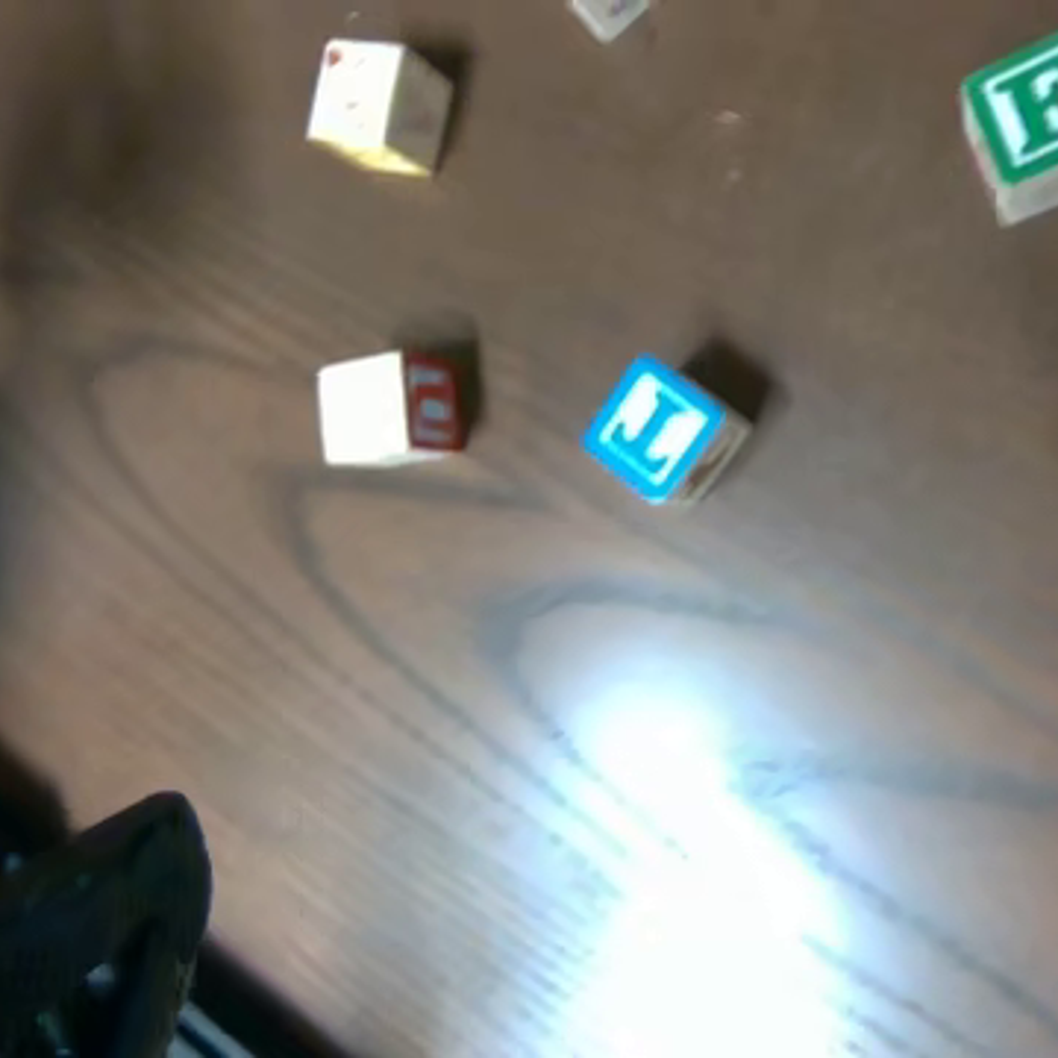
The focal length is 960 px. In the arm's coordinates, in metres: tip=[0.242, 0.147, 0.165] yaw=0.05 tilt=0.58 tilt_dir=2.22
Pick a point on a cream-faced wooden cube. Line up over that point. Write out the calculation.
Cream-faced wooden cube: at (383, 92)
Spot straight below the gripper: (883, 678)
Gap right in the image ≈ -0.143 m
Gap up in the image ≈ 0.170 m
Image right, in the arm's axes = (cos(yaw), sin(yaw)) = (cos(0.05), sin(0.05)) = (0.999, 0.050)
Image up, in the arm's axes = (-sin(yaw), cos(yaw)) = (-0.050, 0.999)
Move = gap right × image right + gap up × image up = -0.143 × (0.999, 0.050) + 0.170 × (-0.050, 0.999) = (-0.151, 0.163) m
New position = tip + move = (0.242, 0.147) + (-0.151, 0.163) = (0.091, 0.310) m
Distance to move = √((-0.151)² + 0.163²) = 0.222 m
Already lined up (within 0.02 m)? 0.222 ≥ 0.02, so no
